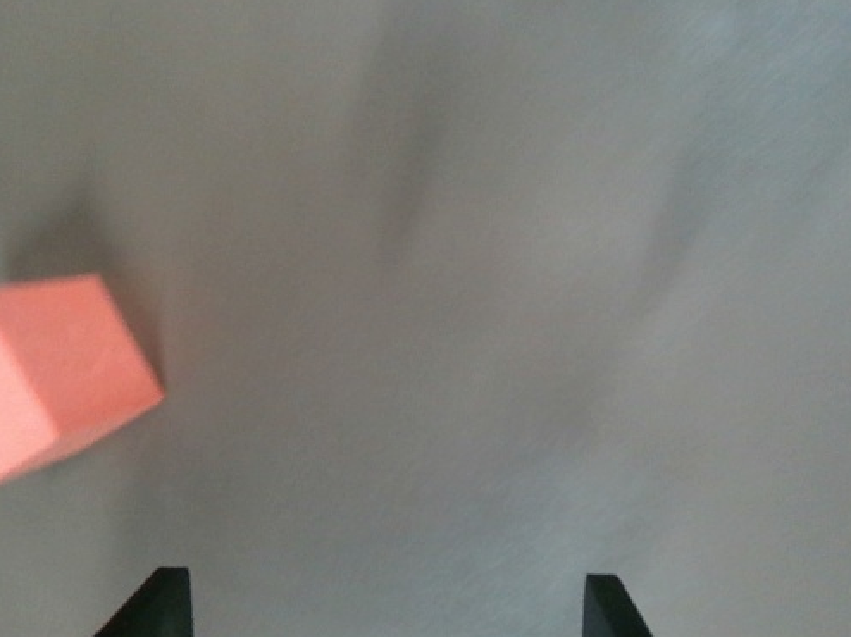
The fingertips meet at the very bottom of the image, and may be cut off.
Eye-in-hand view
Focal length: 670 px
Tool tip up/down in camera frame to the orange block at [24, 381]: Up
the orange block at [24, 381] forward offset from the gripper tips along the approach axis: 82 mm
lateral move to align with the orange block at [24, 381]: 138 mm to the left
